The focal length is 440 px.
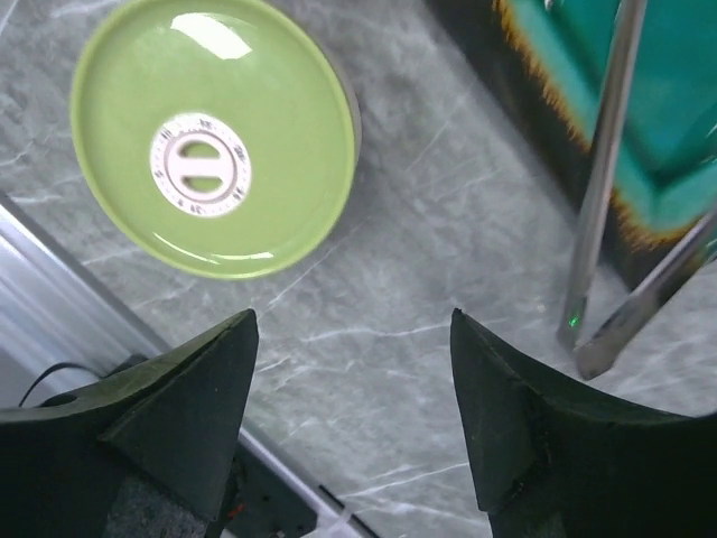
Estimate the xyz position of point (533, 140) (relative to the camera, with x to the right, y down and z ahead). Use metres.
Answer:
(0.081, -0.061, 0.213)

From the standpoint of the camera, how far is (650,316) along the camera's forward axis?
0.230m

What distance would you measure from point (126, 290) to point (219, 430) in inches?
8.46

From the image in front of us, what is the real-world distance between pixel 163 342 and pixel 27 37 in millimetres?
191

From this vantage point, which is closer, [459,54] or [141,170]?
[141,170]

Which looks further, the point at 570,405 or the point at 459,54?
the point at 459,54

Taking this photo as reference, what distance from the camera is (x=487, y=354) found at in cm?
10.2

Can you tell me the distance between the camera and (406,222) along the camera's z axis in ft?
0.847

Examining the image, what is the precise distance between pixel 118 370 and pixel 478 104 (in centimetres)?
29.2

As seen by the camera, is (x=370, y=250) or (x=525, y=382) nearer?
(x=525, y=382)

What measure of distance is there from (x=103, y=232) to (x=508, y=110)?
245 millimetres

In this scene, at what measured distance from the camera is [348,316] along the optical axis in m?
0.285

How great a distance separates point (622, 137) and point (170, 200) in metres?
0.220

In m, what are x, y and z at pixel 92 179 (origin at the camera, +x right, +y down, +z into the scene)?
(-0.115, -0.036, 0.183)

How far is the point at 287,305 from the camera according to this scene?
28.4cm

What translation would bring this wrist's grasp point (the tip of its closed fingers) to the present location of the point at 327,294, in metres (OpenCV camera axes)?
(-0.020, -0.001, 0.130)

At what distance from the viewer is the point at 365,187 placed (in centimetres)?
25.1

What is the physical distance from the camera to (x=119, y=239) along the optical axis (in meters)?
0.273

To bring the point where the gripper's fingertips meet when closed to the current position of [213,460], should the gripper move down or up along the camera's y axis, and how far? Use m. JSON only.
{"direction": "down", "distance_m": 0.029}

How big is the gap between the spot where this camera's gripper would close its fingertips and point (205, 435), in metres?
0.061

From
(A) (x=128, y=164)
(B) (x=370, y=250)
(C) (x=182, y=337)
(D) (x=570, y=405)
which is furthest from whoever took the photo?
(C) (x=182, y=337)

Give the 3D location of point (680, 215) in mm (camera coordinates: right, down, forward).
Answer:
(167, -27, 232)

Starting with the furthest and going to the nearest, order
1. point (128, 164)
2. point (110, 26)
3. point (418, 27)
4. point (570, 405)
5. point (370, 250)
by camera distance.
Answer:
1. point (370, 250)
2. point (418, 27)
3. point (128, 164)
4. point (110, 26)
5. point (570, 405)

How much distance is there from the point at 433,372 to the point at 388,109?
0.565ft

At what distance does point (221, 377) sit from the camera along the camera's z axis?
112mm

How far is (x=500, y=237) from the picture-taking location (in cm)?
25.9

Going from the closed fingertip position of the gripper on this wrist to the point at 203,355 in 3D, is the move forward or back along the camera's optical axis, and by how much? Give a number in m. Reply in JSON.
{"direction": "back", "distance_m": 0.047}
